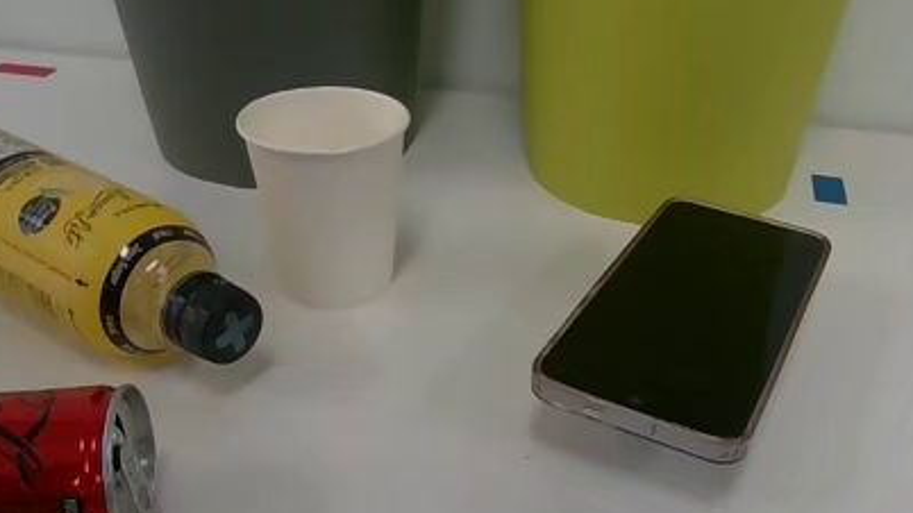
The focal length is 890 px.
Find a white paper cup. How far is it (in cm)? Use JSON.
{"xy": [325, 191], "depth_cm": 36.3}
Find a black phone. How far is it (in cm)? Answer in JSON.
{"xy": [687, 323], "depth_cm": 34.2}
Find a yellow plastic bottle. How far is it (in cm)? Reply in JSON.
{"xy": [85, 271], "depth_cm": 33.4}
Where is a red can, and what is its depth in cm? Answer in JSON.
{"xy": [57, 468], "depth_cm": 25.4}
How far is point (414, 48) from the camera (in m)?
0.536
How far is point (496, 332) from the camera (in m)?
0.398
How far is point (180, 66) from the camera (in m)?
0.466
